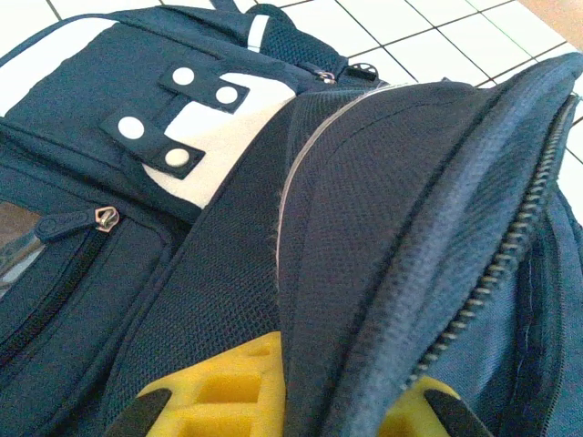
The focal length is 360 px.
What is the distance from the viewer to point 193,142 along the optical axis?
0.724 feet

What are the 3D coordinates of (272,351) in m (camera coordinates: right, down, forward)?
(-0.004, 0.029, 0.080)

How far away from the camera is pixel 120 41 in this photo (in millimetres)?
253

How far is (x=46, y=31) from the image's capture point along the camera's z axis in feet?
0.805

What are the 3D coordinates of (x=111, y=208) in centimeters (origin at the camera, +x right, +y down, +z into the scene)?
(-9.9, -0.6, 19.9)

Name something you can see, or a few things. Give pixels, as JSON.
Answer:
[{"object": "backpack", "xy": [383, 200]}]

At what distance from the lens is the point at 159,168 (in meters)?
0.206

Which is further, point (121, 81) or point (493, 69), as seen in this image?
point (493, 69)

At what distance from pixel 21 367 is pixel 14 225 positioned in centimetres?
8.0

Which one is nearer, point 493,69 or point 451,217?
point 451,217

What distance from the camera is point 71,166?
0.209 metres

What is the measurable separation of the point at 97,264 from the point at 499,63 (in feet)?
1.657

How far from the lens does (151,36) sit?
10.23 inches

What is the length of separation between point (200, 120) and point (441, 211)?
19.9 centimetres

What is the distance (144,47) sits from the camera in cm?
25.4

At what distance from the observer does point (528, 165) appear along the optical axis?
59 millimetres

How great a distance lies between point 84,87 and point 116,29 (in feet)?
0.192

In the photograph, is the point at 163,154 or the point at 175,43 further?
the point at 175,43
